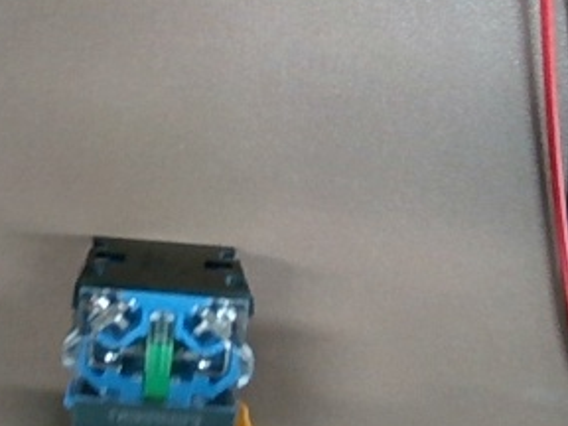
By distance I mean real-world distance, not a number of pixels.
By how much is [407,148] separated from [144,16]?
0.209 feet

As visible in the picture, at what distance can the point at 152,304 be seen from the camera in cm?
14.8

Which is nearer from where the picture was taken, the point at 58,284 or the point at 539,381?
the point at 58,284

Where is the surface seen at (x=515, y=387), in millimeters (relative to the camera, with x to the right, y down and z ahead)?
(55, 42, 197)

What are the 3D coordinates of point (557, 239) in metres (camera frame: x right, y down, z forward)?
(0.061, 0.006, 0.185)

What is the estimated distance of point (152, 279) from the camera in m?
0.153

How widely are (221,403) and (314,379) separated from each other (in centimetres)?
3.8

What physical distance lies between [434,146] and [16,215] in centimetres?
9.3

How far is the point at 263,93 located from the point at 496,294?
73 mm

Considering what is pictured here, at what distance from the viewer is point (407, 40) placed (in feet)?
0.541

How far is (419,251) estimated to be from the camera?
18.1 cm

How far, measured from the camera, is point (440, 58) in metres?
0.167

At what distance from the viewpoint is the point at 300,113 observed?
0.545ft

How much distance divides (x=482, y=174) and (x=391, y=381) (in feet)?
0.177

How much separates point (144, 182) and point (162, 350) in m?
0.038

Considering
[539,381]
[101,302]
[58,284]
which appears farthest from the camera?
[539,381]

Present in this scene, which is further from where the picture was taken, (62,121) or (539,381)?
(539,381)

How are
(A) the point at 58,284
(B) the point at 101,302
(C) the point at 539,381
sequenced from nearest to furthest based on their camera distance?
1. (B) the point at 101,302
2. (A) the point at 58,284
3. (C) the point at 539,381

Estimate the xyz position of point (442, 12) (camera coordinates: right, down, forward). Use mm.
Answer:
(33, -42, 164)

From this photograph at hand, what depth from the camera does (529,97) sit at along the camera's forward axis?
173mm

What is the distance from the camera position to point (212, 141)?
165 mm

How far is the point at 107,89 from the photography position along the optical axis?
6.20 inches

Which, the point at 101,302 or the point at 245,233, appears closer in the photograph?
the point at 101,302
